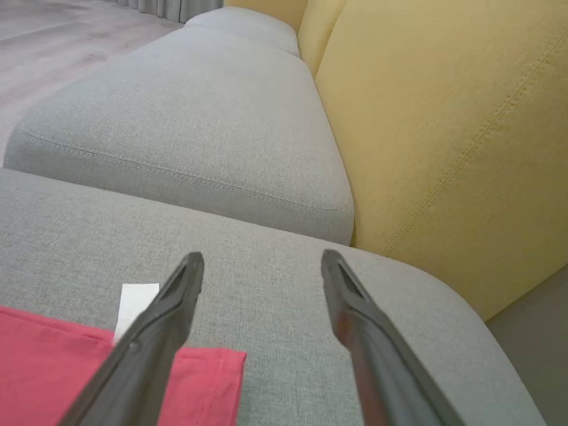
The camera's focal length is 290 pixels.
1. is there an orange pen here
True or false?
false
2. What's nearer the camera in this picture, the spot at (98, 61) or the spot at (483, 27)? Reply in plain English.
Measured from the camera, the closer of the spot at (98, 61) and the spot at (483, 27) is the spot at (483, 27).
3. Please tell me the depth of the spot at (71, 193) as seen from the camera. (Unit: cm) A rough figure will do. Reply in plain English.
The spot at (71, 193) sits 27 cm from the camera.
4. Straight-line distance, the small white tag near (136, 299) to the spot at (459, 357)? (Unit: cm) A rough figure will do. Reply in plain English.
distance from the small white tag near (136, 299) to the spot at (459, 357) is roughly 28 cm
